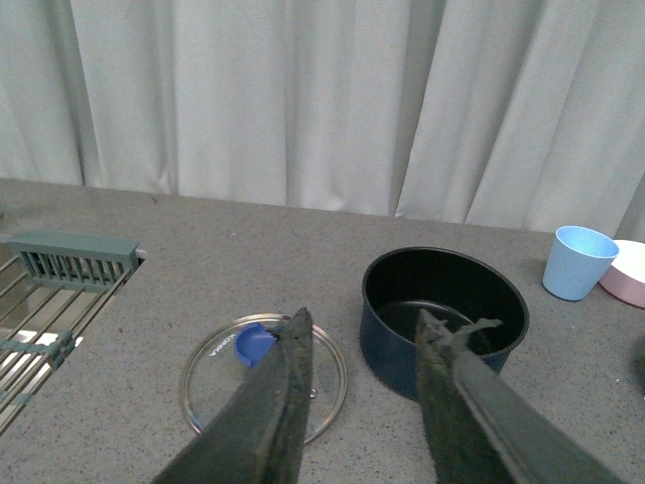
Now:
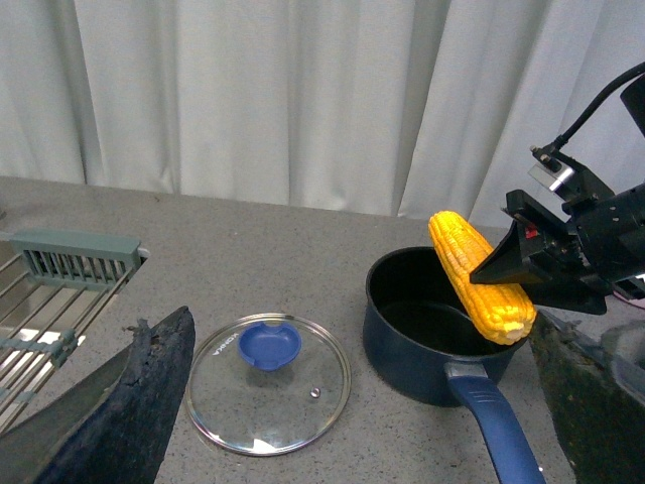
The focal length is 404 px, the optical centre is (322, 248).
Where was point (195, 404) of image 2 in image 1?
[191, 405]
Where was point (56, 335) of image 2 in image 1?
[54, 336]
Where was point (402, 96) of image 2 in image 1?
[399, 96]
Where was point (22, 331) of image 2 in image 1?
[20, 332]
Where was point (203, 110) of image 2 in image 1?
[200, 111]
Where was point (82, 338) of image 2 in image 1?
[79, 339]
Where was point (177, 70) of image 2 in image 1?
[174, 71]
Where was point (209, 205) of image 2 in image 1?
[206, 206]
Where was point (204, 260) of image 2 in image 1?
[201, 261]
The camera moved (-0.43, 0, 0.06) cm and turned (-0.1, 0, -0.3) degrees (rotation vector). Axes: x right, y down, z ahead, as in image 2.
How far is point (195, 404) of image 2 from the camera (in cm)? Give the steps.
In image 1: (191, 405)
Lens distortion: small
Corrected for the turn = (191, 405) rotated by (0.1, 0, 0.3) degrees = (190, 404)
Parallax in x = 190 - 195 = -5 px, too small to triangulate
Depth by eye ~ 38.7 cm
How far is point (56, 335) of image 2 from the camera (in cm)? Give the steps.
In image 1: (54, 336)
Lens distortion: small
Corrected for the turn = (54, 336) rotated by (0.1, 0, 0.3) degrees = (54, 334)
Parallax in x = 54 - 56 = -2 px, too small to triangulate
Depth by eye ~ 52.7 cm
